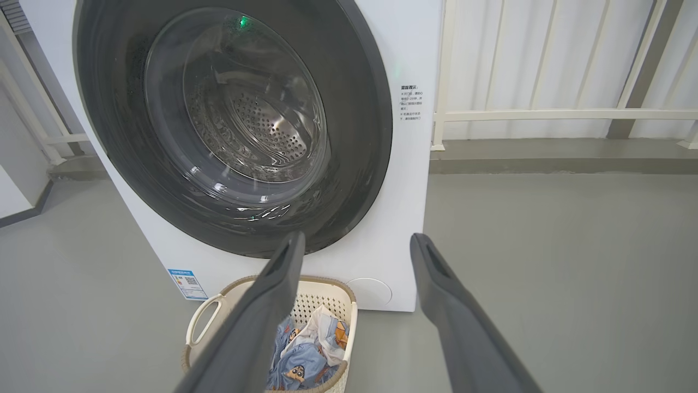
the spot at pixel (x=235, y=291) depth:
55.8 cm
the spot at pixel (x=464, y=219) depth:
90.9 cm
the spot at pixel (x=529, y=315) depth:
58.8 cm
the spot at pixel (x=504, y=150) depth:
121.8 cm
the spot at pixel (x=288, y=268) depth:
8.4 cm
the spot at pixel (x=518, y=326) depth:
56.7 cm
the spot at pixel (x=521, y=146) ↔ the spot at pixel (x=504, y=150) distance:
10.9 cm
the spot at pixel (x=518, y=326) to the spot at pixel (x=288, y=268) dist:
66.8 cm
